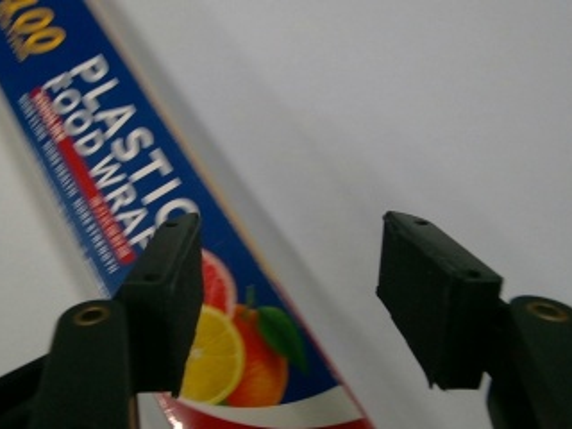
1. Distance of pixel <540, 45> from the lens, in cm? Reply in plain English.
About 23.4 cm from the camera.
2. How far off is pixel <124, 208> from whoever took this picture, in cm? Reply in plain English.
Maybe 16.2 cm.
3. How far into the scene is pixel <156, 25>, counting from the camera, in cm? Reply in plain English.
Close to 22.5 cm.
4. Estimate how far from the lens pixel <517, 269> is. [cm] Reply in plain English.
Roughly 19.4 cm from the viewpoint.
